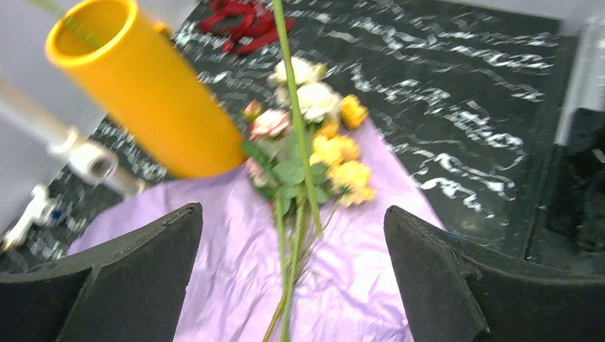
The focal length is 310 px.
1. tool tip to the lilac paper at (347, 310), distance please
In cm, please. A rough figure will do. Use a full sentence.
From the end effector fingertips to the lilac paper it is 29cm.
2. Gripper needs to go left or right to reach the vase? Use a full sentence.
The vase is positioned to the gripper's left.
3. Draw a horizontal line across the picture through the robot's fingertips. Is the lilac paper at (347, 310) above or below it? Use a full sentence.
In the picture, the lilac paper at (347, 310) is below the robot's fingertips.
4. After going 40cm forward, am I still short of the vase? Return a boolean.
False
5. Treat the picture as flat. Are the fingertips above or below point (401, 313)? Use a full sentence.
The fingertips appear above point (401, 313) in the picture.
